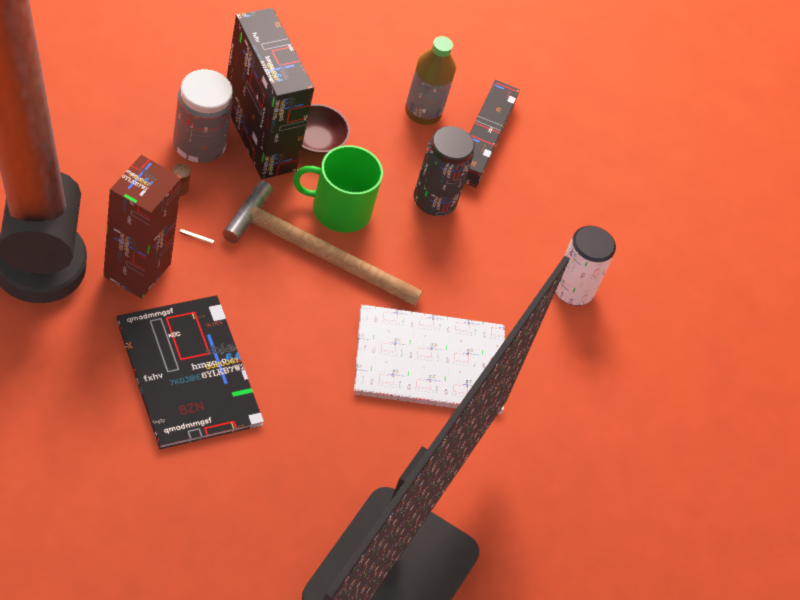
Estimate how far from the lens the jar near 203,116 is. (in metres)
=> Roughly 2.59m from the viewpoint.
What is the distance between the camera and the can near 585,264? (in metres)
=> Around 2.57m.
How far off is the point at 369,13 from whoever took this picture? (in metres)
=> Roughly 2.93m from the viewpoint.
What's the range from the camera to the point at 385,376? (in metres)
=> Somewhere near 2.51m.
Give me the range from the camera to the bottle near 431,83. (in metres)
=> The camera is 2.73m from the bottle near 431,83.
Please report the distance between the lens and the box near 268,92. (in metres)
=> The depth is 2.56m.
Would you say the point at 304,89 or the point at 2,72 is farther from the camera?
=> The point at 304,89 is more distant.
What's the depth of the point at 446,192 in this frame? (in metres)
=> Estimated at 2.65m.
